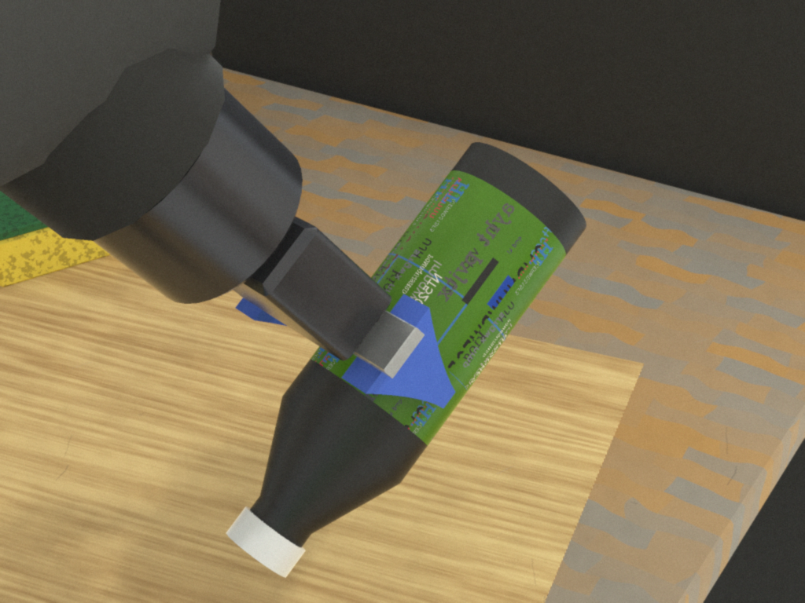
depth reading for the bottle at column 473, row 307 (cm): 51.5
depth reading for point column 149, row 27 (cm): 38.6
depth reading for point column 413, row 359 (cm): 48.0
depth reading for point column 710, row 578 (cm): 61.3
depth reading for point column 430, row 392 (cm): 49.7
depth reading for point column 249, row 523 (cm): 51.6
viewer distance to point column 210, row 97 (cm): 41.2
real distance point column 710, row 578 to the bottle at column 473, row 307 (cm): 19.8
